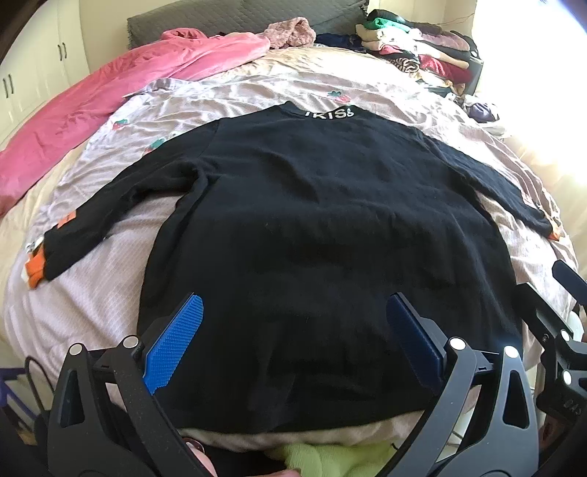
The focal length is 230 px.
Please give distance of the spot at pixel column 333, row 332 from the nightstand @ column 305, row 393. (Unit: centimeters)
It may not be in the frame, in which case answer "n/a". n/a
Guess how far the spot at pixel column 201, row 287 is from the lens. (Unit: centimeters) Roughly 16.4 cm.
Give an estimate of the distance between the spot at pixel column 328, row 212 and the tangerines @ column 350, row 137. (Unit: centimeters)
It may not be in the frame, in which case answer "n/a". n/a
